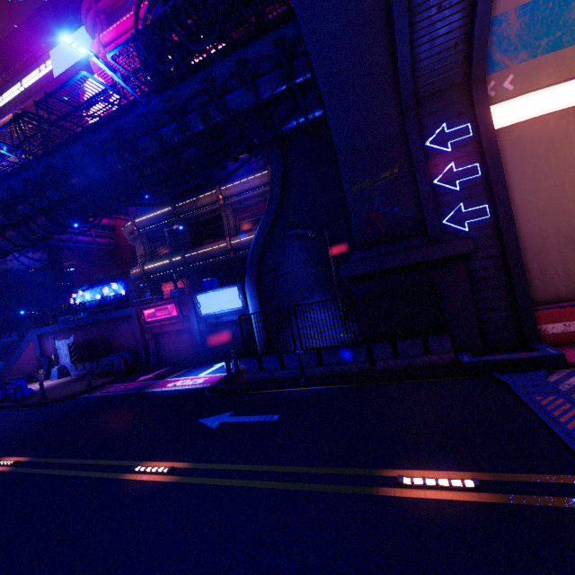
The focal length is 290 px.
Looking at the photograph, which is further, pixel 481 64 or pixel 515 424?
pixel 481 64

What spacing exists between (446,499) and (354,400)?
4277 millimetres

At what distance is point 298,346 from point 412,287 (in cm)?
729

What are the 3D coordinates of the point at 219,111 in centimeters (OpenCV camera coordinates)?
(-286, -740, 1212)

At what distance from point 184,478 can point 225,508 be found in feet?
5.44

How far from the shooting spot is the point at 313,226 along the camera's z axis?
590 inches

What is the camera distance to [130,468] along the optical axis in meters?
7.22

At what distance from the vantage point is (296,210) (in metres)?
15.2

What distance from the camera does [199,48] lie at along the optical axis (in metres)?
8.35

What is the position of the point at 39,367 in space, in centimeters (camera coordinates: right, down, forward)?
(-2220, 710, 2569)

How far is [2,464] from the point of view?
29.8 feet

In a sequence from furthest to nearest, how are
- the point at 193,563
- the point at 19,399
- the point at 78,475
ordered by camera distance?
the point at 19,399, the point at 78,475, the point at 193,563

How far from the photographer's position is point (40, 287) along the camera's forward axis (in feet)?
133

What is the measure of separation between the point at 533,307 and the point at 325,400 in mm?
7307

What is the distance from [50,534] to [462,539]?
7010 millimetres

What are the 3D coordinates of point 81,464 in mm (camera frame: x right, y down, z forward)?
(-5754, 4927, 8023)

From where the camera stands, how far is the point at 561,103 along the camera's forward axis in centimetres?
984

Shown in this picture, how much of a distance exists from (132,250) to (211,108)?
35.4m

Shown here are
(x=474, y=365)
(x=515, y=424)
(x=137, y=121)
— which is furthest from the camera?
(x=137, y=121)

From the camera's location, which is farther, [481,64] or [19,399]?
[19,399]

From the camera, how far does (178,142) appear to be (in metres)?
12.4

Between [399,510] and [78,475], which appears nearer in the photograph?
[399,510]

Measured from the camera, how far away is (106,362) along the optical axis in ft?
69.7
